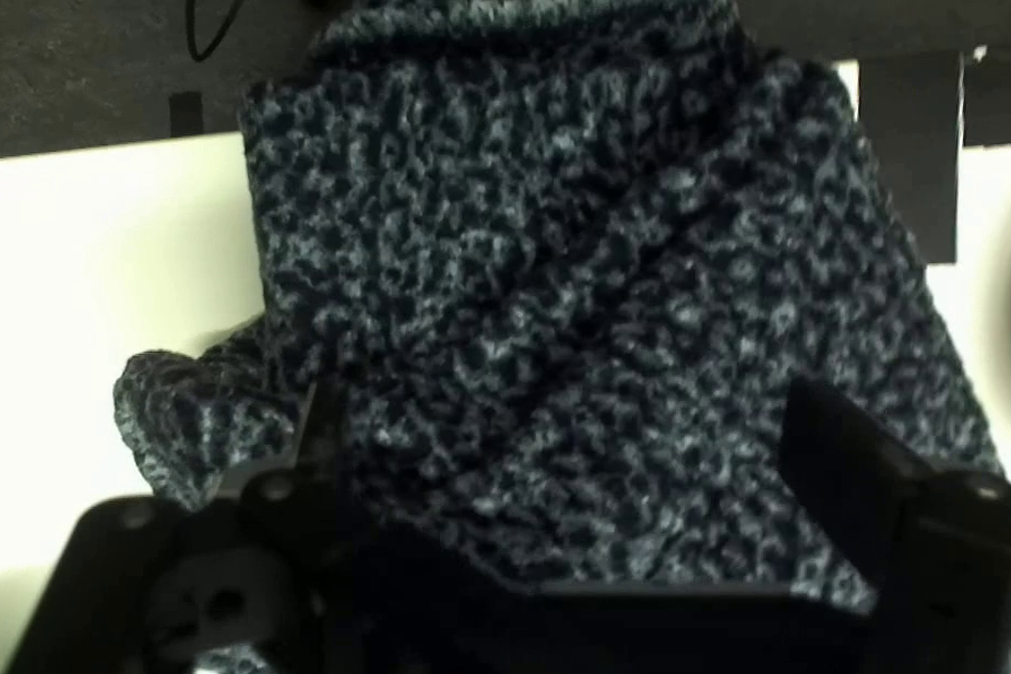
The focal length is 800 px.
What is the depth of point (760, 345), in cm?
27.1
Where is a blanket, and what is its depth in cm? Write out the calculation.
Position in the image: (558, 186)
Opposite edges: (249, 184), (949, 338)
Size in pixels = sqrt((949 - 249)^2 + (338 - 184)^2) = 717 px
True size: about 26.8 cm
Depth = focal length * true size / size in pixels = 800 * 26.8 / 717 = 29.9 cm
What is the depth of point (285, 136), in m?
0.31
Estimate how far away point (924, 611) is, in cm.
8.4
